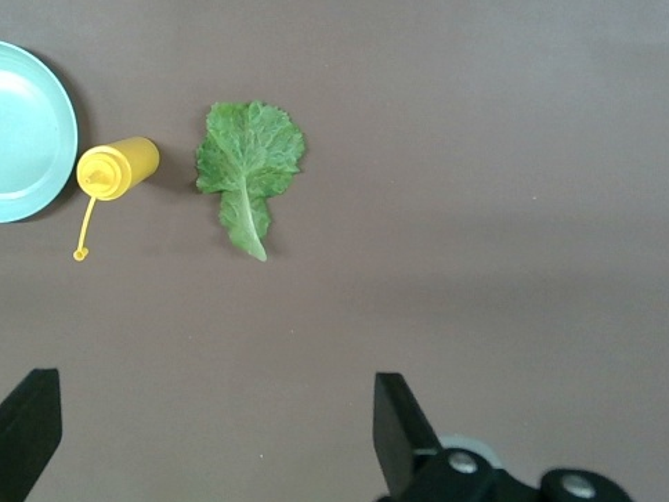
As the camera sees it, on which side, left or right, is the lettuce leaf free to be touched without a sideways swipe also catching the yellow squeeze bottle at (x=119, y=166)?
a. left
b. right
b. right
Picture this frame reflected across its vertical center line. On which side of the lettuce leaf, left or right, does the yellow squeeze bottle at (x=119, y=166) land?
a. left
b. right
b. right
